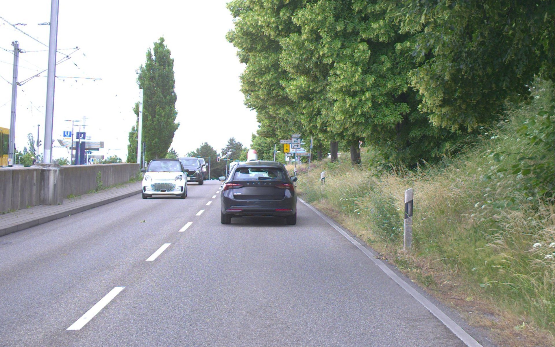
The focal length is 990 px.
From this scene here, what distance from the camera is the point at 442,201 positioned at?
54.7 ft

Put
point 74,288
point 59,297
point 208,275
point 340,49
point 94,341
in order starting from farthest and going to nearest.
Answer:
point 340,49
point 208,275
point 74,288
point 59,297
point 94,341

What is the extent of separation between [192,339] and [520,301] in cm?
370

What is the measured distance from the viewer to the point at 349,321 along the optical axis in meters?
9.52

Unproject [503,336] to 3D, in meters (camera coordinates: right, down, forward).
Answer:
(2.00, 1.45, 8.70)

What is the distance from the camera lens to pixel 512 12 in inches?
522

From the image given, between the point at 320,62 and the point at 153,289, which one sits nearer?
the point at 153,289

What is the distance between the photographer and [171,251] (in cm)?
1635

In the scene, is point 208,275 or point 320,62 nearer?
point 208,275

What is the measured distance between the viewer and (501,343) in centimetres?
835

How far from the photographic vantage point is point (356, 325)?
30.4 ft

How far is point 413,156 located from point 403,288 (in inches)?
580

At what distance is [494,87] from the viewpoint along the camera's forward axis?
48.2ft

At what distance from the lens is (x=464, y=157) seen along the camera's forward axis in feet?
85.8

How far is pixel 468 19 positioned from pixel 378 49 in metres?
12.7

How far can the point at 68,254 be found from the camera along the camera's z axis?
15.9 m

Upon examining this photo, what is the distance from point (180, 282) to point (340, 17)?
47.6 ft

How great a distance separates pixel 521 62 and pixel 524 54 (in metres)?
0.55

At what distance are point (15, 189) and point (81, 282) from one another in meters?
12.1

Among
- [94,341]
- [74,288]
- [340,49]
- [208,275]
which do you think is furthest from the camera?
[340,49]

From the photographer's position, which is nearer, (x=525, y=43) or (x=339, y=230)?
(x=525, y=43)

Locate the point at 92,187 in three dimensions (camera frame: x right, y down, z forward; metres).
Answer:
(-6.64, 0.63, 35.88)

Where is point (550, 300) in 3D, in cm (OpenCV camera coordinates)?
(261, 123, 941)
